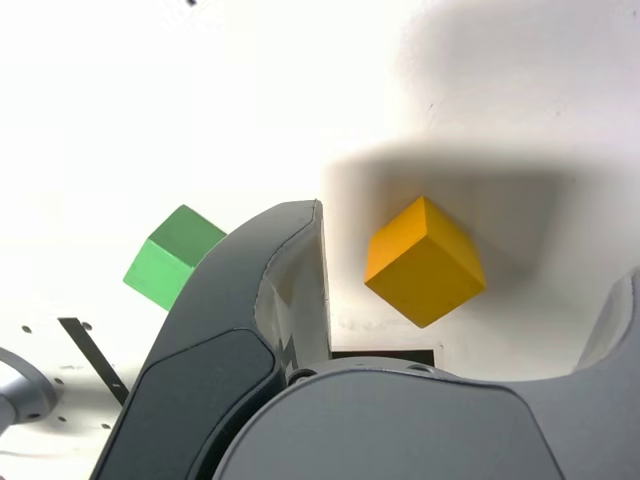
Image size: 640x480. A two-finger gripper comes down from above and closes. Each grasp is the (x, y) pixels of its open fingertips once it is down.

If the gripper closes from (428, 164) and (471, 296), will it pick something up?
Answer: Yes

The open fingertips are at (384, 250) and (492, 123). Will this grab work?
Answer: No

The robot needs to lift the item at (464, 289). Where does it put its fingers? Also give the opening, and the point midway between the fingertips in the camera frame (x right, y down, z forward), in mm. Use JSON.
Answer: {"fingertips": [[360, 287], [488, 198]], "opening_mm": 84, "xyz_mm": [54, 3, 206]}

